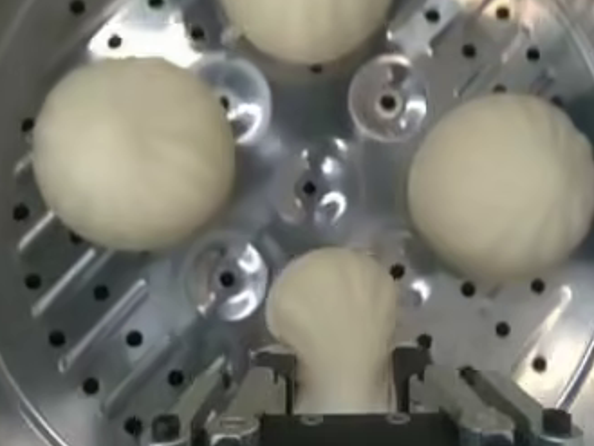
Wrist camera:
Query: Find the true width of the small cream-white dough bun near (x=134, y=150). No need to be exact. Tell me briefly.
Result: Around 7 cm, I'd say.
